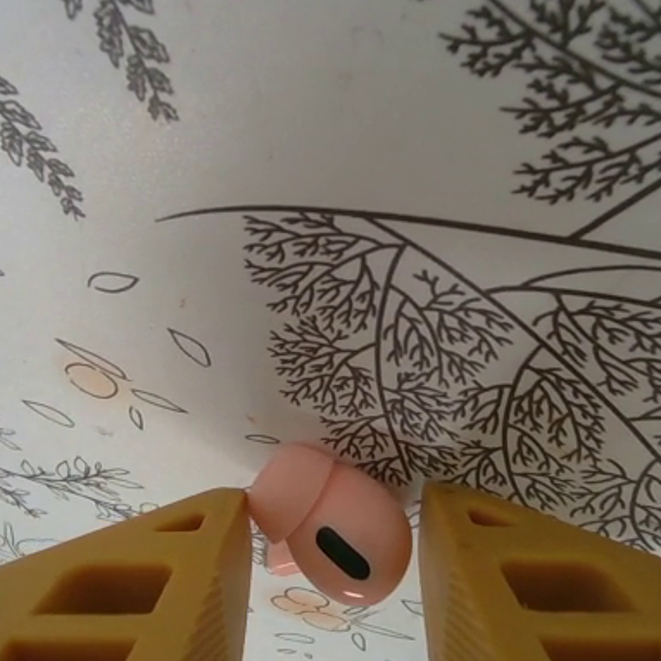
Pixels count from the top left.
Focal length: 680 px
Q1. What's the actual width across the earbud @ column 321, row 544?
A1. 1.5 cm.

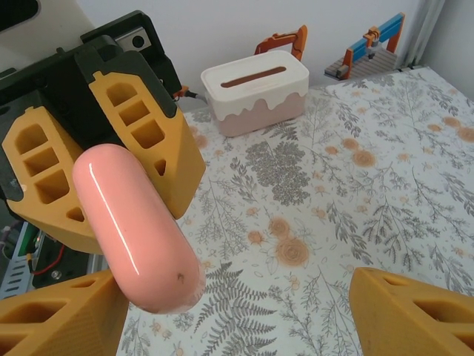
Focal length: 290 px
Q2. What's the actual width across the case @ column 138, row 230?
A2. 2.1 cm.

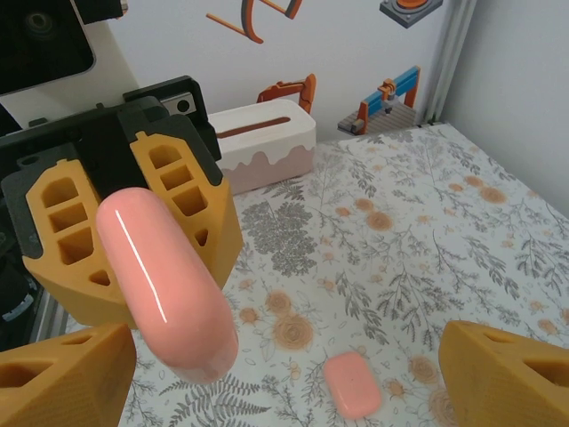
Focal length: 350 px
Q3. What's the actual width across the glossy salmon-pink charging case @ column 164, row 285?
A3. 2.1 cm.

